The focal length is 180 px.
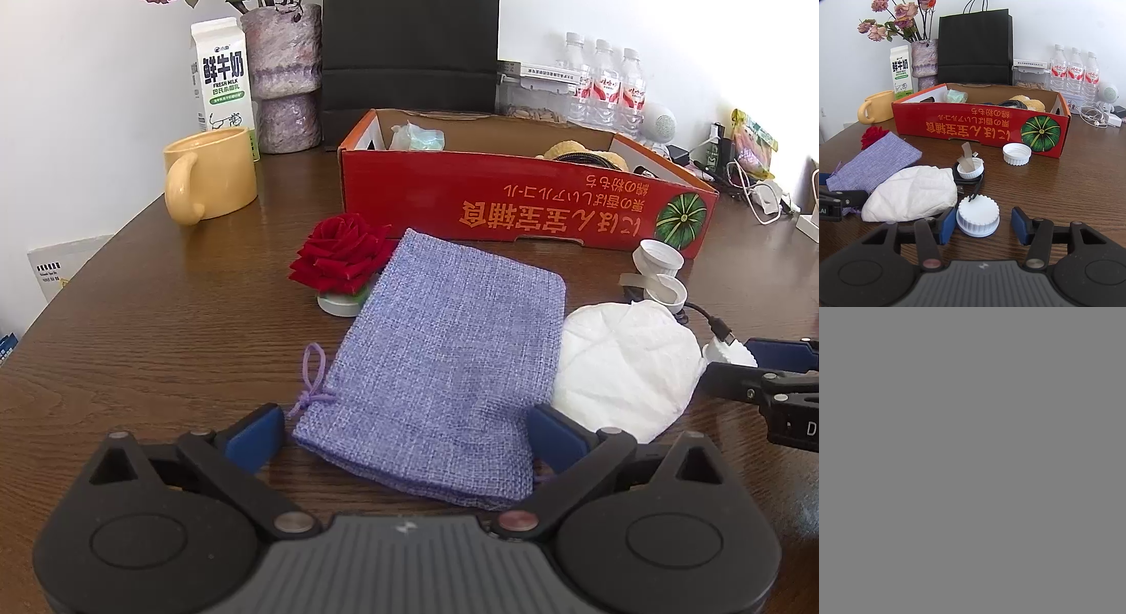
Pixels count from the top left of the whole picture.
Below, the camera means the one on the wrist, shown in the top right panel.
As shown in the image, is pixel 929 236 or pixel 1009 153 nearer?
pixel 929 236

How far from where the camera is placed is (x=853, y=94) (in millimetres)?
921

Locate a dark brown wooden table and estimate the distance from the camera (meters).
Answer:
[1102,189], 0.187 meters

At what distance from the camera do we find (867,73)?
811 mm

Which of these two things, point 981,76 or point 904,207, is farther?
point 981,76

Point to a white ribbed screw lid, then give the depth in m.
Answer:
(978, 218), 0.142 m

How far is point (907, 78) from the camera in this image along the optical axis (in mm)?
592

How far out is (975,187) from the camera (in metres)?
0.17

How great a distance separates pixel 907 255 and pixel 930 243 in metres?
0.09

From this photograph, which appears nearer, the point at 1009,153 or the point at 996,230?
the point at 996,230

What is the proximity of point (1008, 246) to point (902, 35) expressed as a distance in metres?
0.74

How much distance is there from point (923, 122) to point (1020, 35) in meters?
0.51

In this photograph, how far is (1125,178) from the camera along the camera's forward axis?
202 millimetres

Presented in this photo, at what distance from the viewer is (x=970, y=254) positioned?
13.1 cm

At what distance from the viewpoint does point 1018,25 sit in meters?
0.50

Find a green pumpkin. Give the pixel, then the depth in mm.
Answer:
(1040,133), 244 mm

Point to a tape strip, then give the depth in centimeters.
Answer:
(971, 166), 20.1 centimeters

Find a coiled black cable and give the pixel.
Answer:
(970,182)

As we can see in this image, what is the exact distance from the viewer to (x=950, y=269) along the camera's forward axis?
1.93 inches

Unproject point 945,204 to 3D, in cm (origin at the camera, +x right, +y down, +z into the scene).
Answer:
(-2.7, 4.9, 16.4)

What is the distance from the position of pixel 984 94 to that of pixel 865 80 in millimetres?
813

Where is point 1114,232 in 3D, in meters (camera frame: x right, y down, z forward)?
(0.152, 0.081, 0.127)
